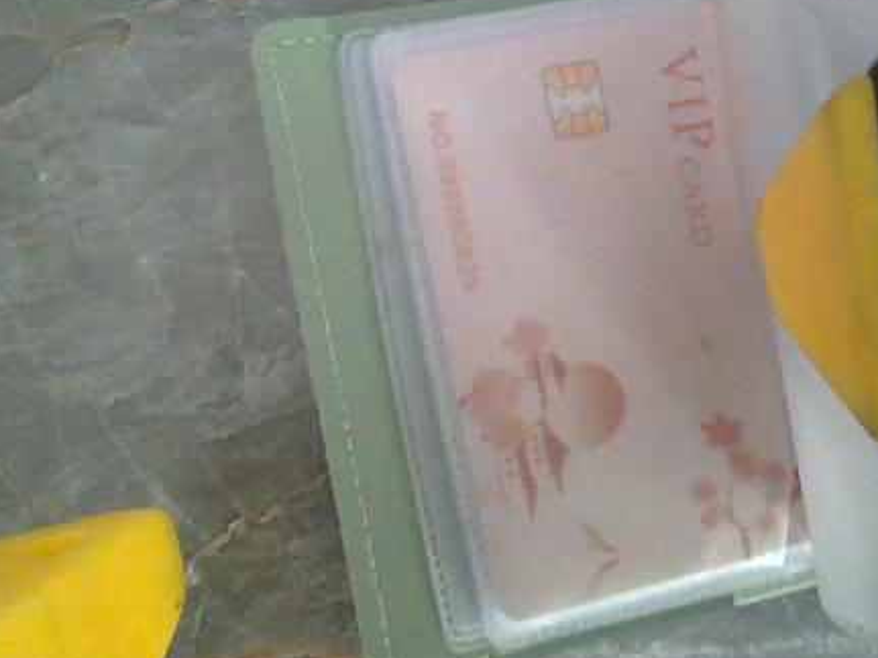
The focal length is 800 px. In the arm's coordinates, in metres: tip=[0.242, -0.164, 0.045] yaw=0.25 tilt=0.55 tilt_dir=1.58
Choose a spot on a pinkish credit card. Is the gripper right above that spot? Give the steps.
Pinkish credit card: at (571, 333)
Going straight down, the gripper lands at: (547, 478)
Gap right in the picture ≈ 0.004 m
Gap up in the picture ≈ 0.022 m
Picture right, in the arm's axes = (cos(yaw), sin(yaw)) = (cos(0.25), sin(0.25)) = (0.969, 0.247)
Picture up, in the arm's axes = (-sin(yaw), cos(yaw)) = (-0.247, 0.969)
Move = gap right * picture right + gap up * picture up = 0.004 * (0.969, 0.247) + 0.022 * (-0.247, 0.969) = (-0.002, 0.022) m
Target = tip + move = (0.242, -0.164) + (-0.002, 0.022) = (0.240, -0.142) m
Distance to move = sqrt((-0.002)^2 + 0.022^2) = 0.022 m
Lined up (within 0.02 m)? 0.022 >= 0.02, so no
